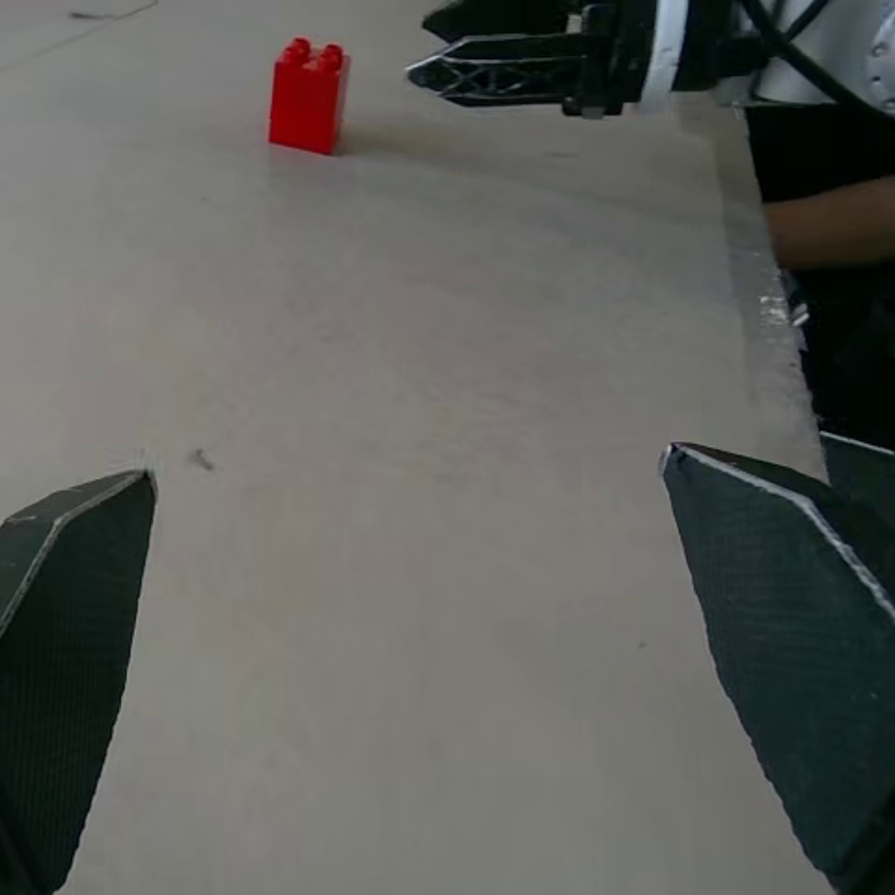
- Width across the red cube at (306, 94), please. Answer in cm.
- Probably around 3.4 centimetres.
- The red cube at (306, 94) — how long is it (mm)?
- Approximately 48 millimetres.
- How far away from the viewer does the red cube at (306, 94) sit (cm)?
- It's about 34.0 centimetres away.
